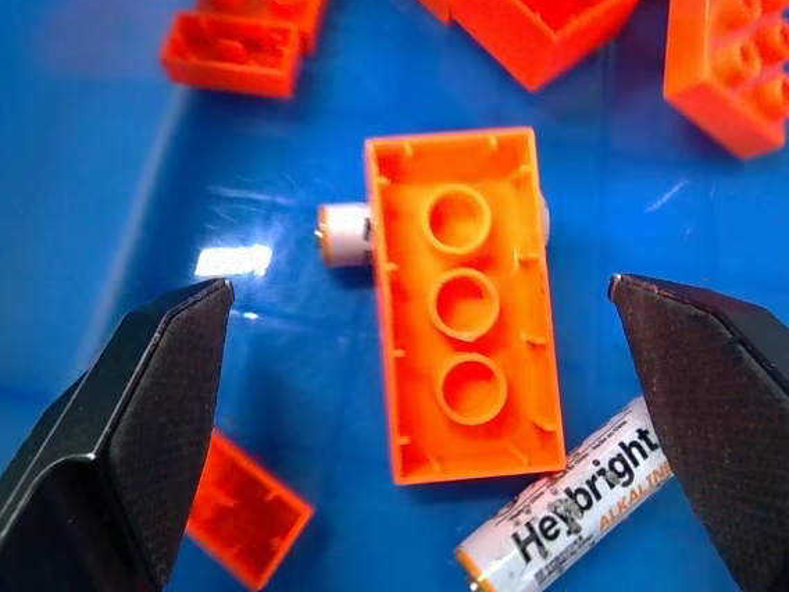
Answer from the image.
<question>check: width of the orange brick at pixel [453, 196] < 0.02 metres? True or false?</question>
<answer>False.</answer>
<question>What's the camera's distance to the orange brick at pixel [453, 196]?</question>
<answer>10.7 centimetres.</answer>
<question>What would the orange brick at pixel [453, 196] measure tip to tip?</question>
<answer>6.3 centimetres.</answer>
